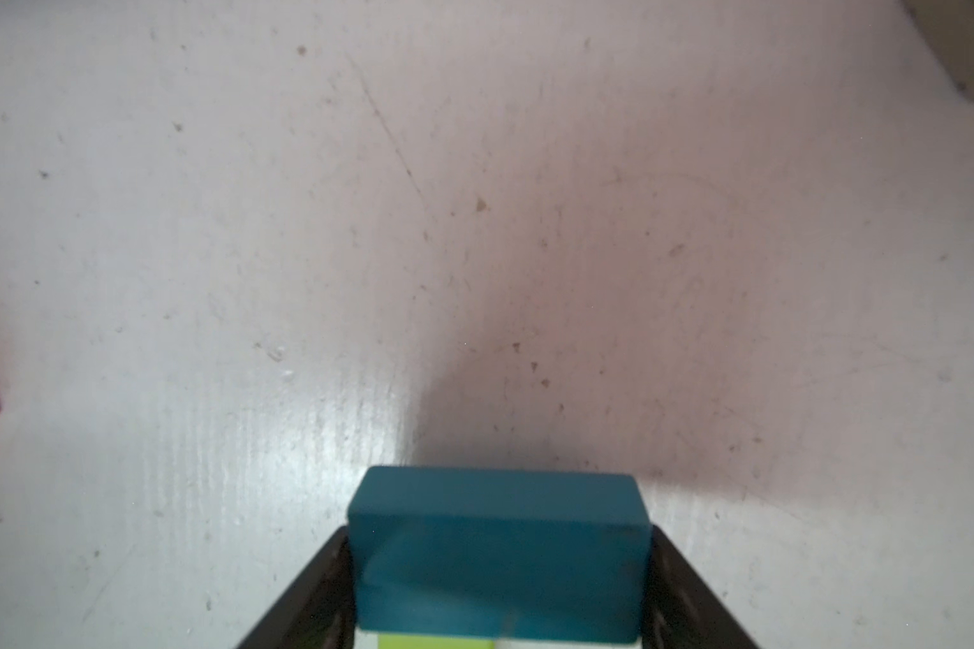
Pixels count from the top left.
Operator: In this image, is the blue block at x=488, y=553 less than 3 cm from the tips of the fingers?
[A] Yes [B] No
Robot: [A] Yes
